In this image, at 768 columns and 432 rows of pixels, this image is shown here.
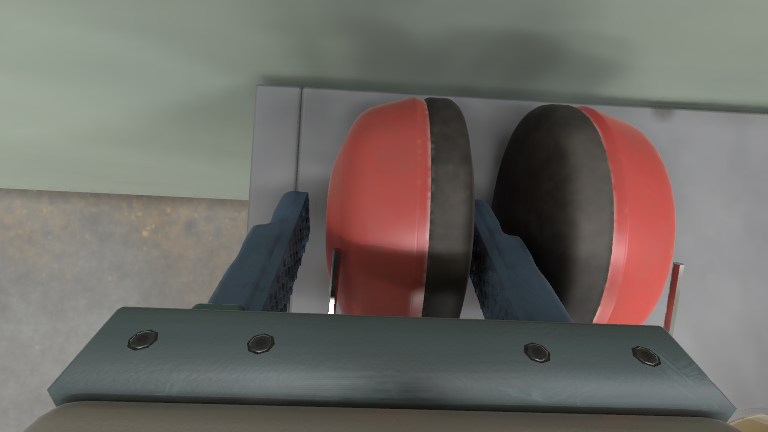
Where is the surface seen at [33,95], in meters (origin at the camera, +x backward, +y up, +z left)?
(-0.249, 0.079, 0.228)

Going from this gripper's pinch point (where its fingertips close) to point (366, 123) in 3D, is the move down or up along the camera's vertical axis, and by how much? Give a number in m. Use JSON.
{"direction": "up", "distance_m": 0.031}

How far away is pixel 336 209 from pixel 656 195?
0.10 meters

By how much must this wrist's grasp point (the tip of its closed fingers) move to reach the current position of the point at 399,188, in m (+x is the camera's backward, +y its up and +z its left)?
(0.048, 0.008, -0.004)

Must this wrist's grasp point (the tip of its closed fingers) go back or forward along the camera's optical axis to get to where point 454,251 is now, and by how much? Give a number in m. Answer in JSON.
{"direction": "back", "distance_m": 0.049}

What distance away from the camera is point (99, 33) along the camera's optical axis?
6.41 inches

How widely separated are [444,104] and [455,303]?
67 mm

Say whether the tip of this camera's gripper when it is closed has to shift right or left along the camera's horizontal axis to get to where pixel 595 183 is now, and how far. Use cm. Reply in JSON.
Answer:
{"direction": "right", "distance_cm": 6.4}

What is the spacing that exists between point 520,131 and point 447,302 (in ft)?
0.26

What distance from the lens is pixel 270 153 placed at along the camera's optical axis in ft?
0.64

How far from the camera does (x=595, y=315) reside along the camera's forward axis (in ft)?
0.41

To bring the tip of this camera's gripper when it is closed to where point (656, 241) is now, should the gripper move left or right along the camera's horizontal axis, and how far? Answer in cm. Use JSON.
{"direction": "right", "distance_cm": 8.4}

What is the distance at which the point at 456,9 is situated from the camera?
0.440ft

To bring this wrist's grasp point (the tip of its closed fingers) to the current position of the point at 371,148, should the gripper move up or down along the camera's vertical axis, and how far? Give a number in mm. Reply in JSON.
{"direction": "up", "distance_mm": 22}

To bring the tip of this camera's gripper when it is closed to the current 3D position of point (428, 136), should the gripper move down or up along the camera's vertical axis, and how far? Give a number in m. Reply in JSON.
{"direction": "up", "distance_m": 0.025}

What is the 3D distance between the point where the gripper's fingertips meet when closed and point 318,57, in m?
0.08

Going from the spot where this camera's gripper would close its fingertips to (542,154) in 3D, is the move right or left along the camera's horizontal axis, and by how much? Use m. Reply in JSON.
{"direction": "right", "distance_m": 0.054}

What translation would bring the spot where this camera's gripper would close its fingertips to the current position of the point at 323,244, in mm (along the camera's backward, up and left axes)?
(-30, -14, 31)

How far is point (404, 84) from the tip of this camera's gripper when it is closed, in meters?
0.08

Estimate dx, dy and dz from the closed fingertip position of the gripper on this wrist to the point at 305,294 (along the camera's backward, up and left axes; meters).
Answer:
(-0.029, -0.039, 0.040)
